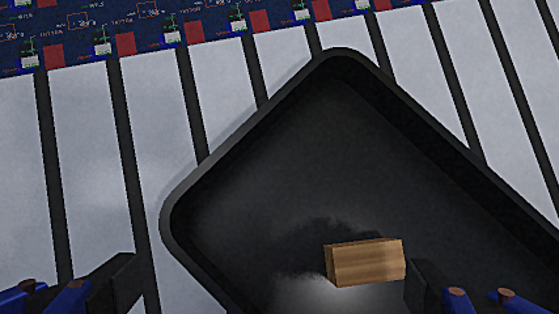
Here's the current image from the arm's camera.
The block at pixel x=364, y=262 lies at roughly 20 cm from the camera.
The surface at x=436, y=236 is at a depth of 23 cm.
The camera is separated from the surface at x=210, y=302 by 22 cm.
